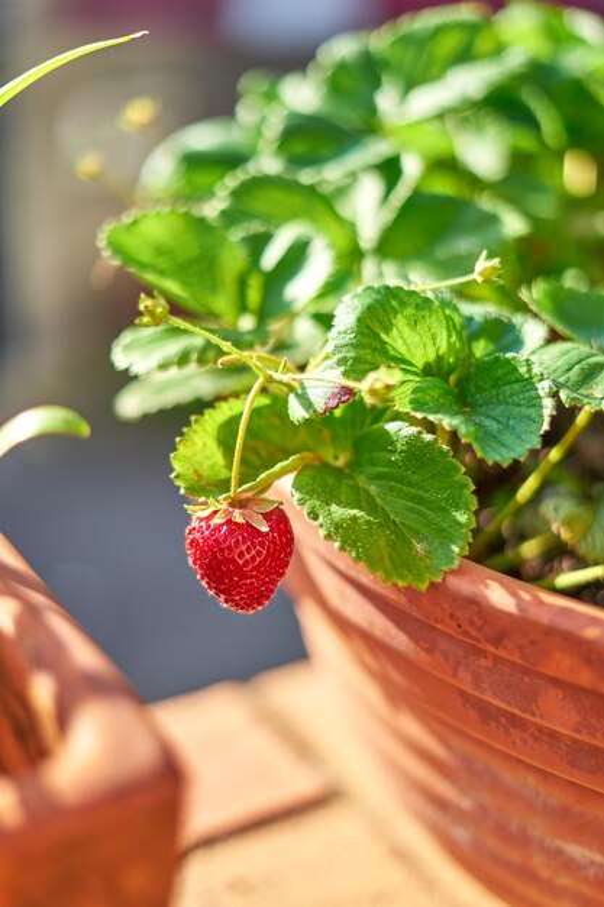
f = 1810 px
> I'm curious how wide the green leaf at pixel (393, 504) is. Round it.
5 cm
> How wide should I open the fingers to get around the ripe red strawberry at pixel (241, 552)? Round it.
3 cm
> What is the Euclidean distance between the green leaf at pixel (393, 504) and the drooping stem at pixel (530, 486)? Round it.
6 cm
